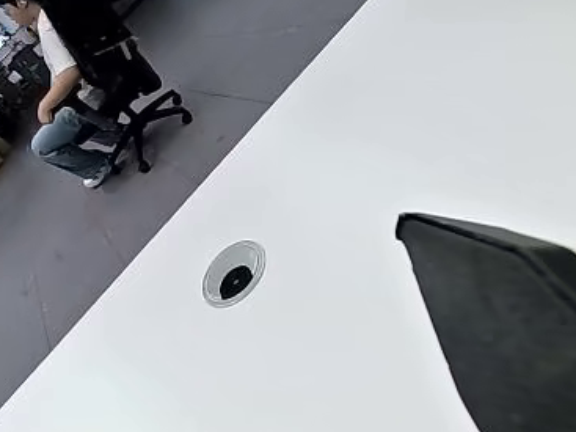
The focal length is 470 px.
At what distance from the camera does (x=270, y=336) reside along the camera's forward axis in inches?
13.75

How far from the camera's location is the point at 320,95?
0.568 m

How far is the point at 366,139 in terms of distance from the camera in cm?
44.9

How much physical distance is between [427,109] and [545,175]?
0.138 metres

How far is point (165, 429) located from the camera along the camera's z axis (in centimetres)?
34.7

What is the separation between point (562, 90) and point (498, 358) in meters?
0.327

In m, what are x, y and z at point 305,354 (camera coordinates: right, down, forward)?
(0.011, 0.091, 0.318)

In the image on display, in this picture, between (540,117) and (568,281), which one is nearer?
(568,281)

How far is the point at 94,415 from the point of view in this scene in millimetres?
413

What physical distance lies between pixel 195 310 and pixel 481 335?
14.83 inches

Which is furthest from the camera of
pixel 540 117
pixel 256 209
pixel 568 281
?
pixel 256 209

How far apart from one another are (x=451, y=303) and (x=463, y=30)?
0.449m

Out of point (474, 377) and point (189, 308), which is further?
point (189, 308)

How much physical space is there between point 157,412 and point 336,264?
18.4 cm

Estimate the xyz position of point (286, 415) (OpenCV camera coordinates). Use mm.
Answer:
(-2, 122, 294)

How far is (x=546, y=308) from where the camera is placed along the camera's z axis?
6.4 cm

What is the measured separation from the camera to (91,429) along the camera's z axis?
403 mm

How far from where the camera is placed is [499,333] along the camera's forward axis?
7.2cm

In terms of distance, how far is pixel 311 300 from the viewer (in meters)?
0.350

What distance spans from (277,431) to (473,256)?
250 millimetres

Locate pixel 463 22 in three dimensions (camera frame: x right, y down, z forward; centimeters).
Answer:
(16.0, -18.0, 48.3)

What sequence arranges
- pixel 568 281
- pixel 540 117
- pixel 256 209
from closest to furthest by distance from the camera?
pixel 568 281
pixel 540 117
pixel 256 209

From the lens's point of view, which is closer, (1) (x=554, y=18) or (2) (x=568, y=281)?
(2) (x=568, y=281)
